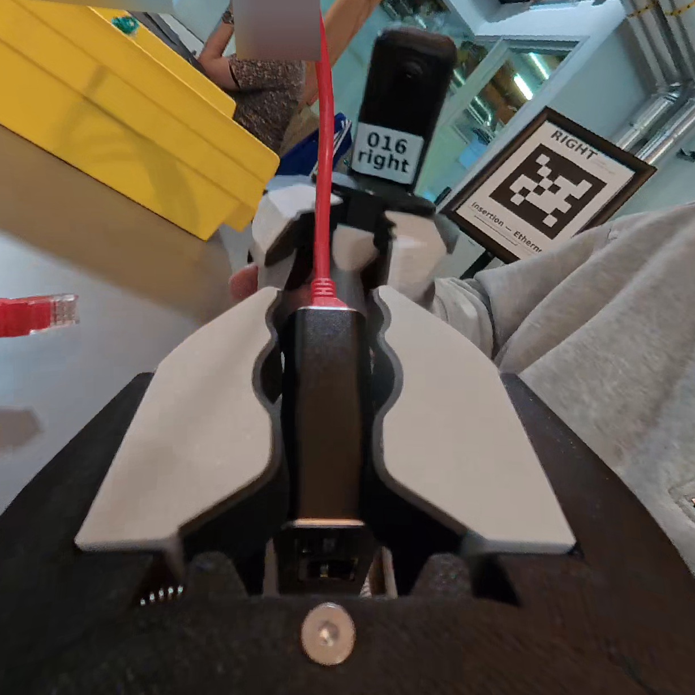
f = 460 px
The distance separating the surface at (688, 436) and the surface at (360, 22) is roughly 293.0 centimetres.
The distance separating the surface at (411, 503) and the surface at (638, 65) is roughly 381.6 centimetres.
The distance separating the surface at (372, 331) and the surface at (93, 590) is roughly 8.5 centimetres.
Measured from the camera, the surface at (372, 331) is 12.5 centimetres away.
